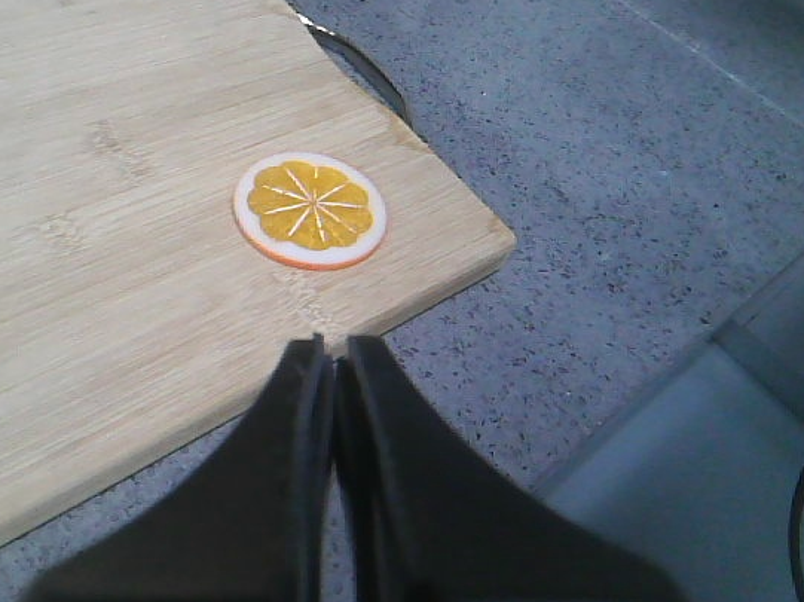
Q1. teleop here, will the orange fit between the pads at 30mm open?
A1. no

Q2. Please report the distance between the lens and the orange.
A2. around 273mm

